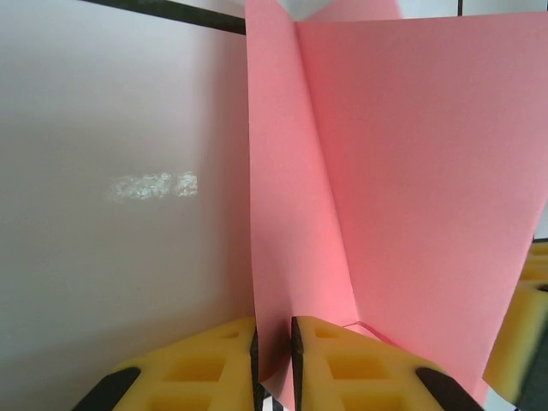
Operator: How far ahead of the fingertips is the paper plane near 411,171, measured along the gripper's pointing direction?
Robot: Approximately 0.5 inches.
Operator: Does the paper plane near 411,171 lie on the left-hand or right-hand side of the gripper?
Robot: Confirmed: right.
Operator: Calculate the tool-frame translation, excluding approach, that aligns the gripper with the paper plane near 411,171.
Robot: Move 1.3 inches right and 1.7 inches up.
